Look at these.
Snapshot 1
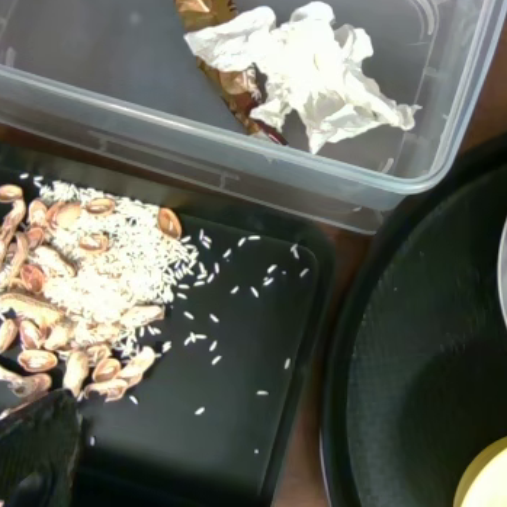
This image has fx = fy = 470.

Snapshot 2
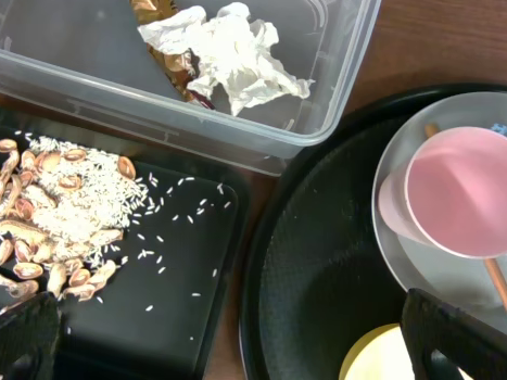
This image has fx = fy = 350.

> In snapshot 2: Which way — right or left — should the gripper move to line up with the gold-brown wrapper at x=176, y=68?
left
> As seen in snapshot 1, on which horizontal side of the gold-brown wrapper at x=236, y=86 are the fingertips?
right
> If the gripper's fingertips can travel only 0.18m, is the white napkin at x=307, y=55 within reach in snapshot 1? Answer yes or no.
no
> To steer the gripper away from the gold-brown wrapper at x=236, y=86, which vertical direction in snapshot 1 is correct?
down
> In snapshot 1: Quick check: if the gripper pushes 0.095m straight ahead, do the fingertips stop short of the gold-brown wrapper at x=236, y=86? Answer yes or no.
yes
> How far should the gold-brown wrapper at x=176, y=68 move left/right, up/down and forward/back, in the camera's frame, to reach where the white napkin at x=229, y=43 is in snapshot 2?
right: 0.043m, up: 0.014m and back: 0.017m
